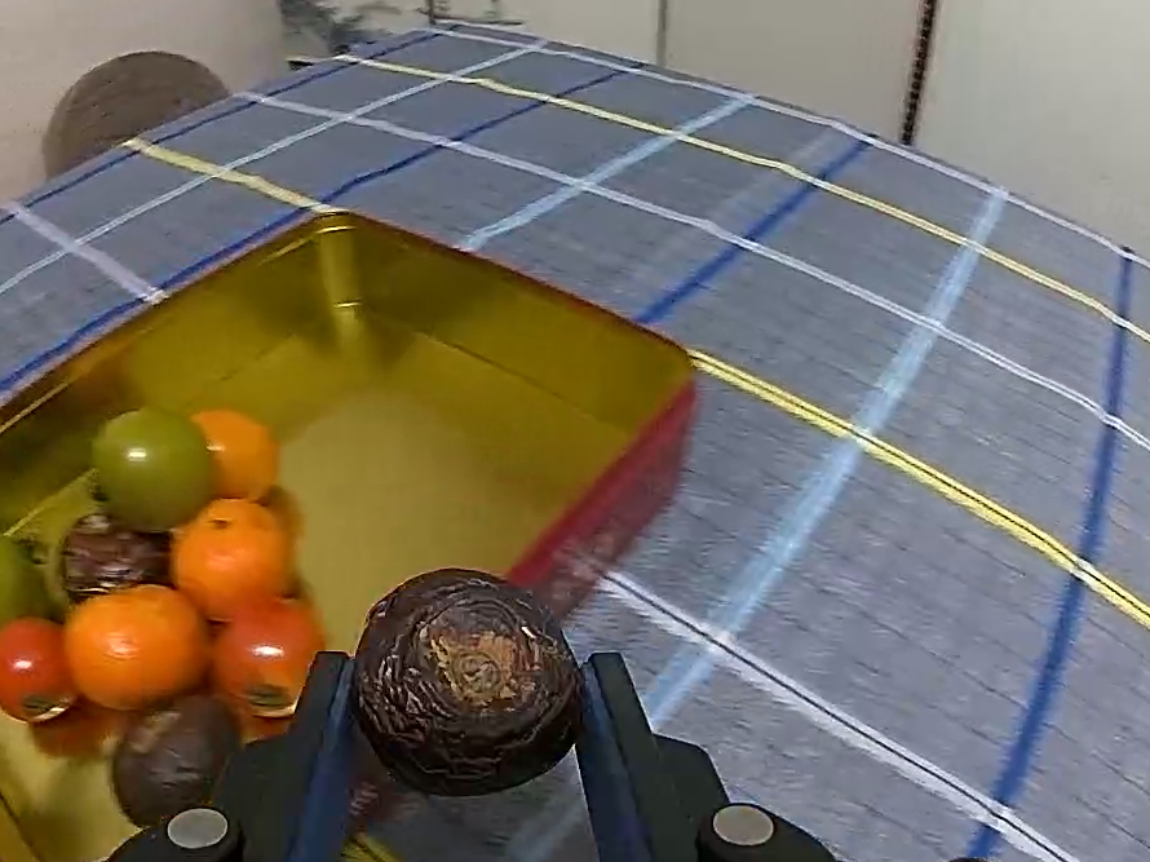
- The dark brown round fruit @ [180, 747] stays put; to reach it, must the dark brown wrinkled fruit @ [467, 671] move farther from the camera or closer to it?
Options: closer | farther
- farther
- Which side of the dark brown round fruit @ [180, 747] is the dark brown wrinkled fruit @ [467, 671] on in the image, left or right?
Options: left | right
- right
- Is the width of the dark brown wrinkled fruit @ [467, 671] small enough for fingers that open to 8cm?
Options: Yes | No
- Yes
